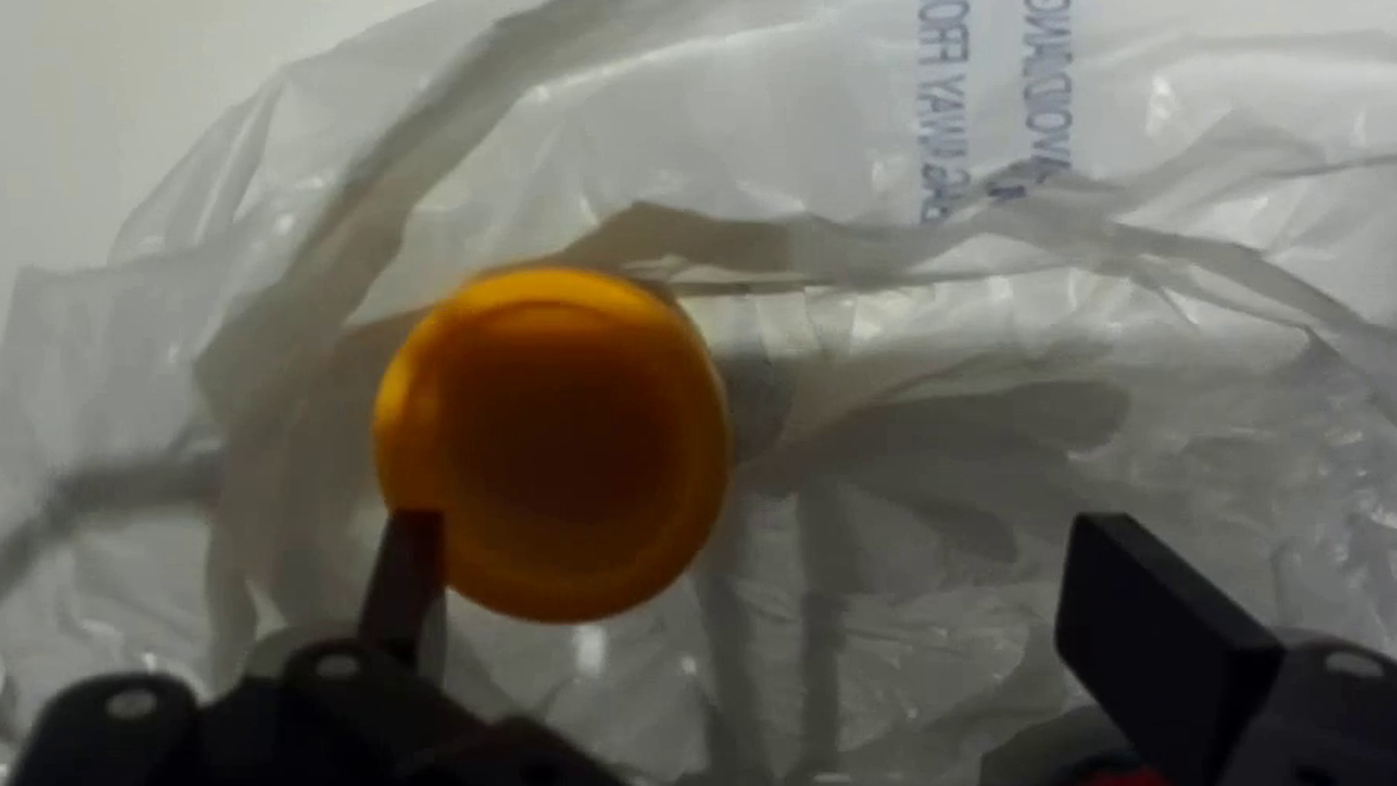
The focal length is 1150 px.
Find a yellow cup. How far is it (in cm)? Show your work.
Location: (554, 442)
Opposite edges: (372, 445), (732, 445)
Size in the image = 732 - 372 = 360 px
Physical size ~ 4.9 cm
Depth = focal length * physical size / size in the image = 1150 * 4.9 / 360 = 15.7 cm
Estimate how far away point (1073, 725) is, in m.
0.198
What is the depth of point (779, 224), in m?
0.140
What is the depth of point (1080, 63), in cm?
13.5
